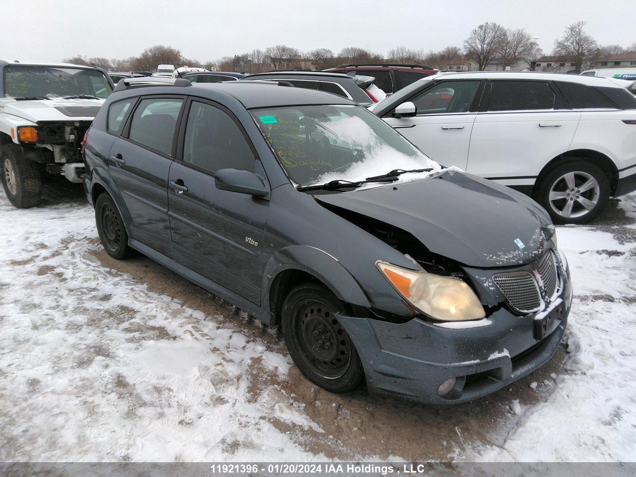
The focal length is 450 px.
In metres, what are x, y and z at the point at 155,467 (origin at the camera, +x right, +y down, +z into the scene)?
(-0.80, 1.13, 2.23)

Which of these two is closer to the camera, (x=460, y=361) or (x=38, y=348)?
(x=460, y=361)

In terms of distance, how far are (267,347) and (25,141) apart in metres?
4.68

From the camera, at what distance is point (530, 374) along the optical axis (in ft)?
9.29

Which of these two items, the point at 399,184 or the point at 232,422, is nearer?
the point at 232,422

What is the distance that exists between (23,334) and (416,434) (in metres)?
2.81

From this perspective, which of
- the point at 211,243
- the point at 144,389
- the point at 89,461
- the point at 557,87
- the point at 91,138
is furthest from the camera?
the point at 557,87

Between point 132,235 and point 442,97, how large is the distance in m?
4.33

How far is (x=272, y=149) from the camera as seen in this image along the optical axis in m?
3.02

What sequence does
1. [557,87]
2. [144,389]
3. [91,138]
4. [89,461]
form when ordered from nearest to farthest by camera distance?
[89,461] → [144,389] → [91,138] → [557,87]

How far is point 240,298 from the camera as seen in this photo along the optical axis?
3168 millimetres

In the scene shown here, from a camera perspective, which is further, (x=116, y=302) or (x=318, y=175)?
(x=116, y=302)

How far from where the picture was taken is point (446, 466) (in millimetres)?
2289

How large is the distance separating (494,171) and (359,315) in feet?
13.6

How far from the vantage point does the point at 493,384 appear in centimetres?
239

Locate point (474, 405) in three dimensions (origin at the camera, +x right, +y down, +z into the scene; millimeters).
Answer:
(937, 1000, 2701)

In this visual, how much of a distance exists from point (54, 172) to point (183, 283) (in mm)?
3154

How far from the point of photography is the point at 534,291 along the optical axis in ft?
8.37

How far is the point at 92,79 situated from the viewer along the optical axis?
7672 mm

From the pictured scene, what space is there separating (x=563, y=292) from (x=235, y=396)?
211cm

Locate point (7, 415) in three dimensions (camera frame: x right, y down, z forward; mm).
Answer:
(-1736, 989, 2521)

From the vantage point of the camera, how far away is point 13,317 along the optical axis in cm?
348

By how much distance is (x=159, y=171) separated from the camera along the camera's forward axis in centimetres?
366
